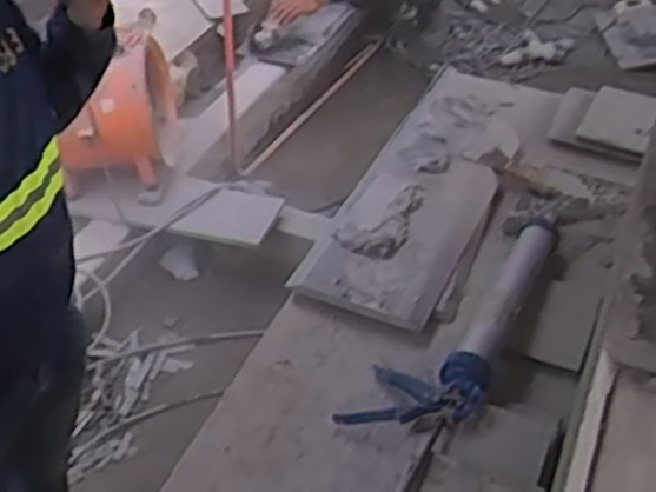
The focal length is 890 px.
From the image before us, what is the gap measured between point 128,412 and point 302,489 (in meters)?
1.17

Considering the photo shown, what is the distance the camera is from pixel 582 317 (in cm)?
141.2

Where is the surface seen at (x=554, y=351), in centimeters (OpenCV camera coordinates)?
(34.8, 16.2, 138.6)

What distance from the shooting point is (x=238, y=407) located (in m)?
1.24

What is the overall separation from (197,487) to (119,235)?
1581 millimetres

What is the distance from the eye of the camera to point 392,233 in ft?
4.86

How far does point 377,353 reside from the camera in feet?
4.40

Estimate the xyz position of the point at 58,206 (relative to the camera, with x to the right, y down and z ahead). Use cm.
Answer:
(-34.7, -5.1, 114.4)

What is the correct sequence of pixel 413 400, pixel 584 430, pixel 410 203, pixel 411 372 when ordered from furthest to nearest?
pixel 410 203, pixel 411 372, pixel 413 400, pixel 584 430

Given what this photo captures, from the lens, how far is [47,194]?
109.8 cm

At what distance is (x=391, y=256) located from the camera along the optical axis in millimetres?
1437

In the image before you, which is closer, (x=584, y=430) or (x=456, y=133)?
(x=584, y=430)

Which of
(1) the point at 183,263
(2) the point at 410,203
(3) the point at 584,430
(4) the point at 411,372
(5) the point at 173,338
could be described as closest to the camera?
(3) the point at 584,430

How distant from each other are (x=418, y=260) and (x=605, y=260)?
0.32 m

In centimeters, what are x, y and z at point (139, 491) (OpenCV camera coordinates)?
(-45.7, 59.6, 216.3)

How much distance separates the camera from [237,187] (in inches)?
105.85

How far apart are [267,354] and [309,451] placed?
0.19 meters

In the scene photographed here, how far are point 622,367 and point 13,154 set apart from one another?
27.77 inches

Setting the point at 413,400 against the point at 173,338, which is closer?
the point at 413,400

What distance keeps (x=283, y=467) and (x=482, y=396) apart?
0.27 meters

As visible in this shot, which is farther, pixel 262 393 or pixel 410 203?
pixel 410 203

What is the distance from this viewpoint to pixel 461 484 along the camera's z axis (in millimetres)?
1038

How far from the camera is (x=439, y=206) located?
156.7 centimetres
